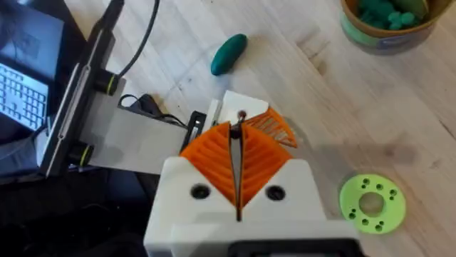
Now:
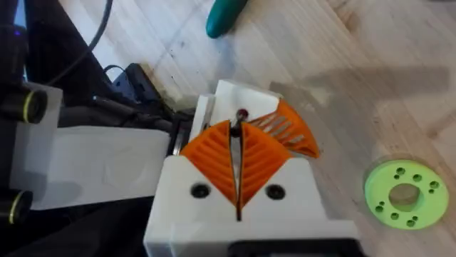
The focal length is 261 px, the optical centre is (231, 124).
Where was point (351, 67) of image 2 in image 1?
[323, 100]
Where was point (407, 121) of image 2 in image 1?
[369, 142]
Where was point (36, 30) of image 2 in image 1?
[64, 65]
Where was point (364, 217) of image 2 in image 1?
hidden
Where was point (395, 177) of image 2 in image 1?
[363, 186]
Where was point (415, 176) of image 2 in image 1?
[377, 185]
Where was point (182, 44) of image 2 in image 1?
[190, 80]
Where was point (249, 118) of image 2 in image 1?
[246, 119]
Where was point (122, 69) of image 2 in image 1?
[136, 98]
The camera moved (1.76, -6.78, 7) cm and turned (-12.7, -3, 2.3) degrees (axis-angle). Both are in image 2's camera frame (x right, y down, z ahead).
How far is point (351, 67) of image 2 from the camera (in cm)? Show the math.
Same point in image 1: (323, 100)
Lens distortion: small
Corrected for the turn = (323, 100) rotated by (12.7, 3, -2.3) degrees = (341, 34)
Shift in y = 34 - 67 = -33 px
Pixels from centre = 34 - 124 = -90 px
Depth = (focal length * move down - pixels from centre * move ahead) / shift = (261 * (-6.78) - (-90) * 7) / (-33) = (-1769.58 - (-630)) / (-33) = -1139.58 / (-33) = 34.5 cm
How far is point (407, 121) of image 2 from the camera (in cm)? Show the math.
Same point in image 1: (369, 142)
Lens distortion: small
Corrected for the turn = (369, 142) rotated by (12.7, 3, -2.3) degrees = (388, 77)
Shift in y = 77 - 121 = -44 px
Pixels from centre = 77 - 124 = -47 px
Depth = (focal length * move down - pixels from centre * move ahead) / shift = (261 * (-6.78) - (-47) * 7) / (-44) = (-1769.58 - (-329)) / (-44) = -1440.58 / (-44) = 32.7 cm
